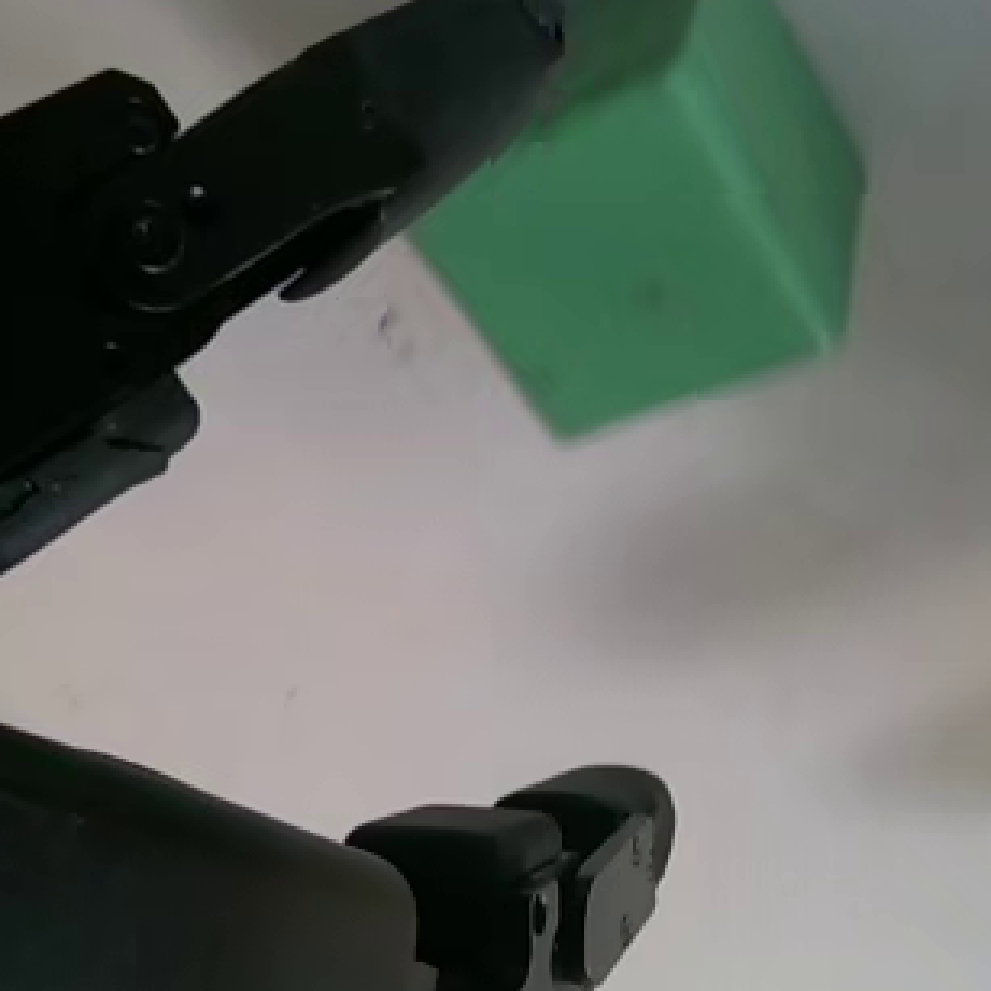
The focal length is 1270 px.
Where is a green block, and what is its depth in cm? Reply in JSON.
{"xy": [653, 250], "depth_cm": 17.7}
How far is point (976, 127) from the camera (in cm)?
19.2
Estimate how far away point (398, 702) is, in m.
0.358
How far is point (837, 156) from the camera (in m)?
0.194
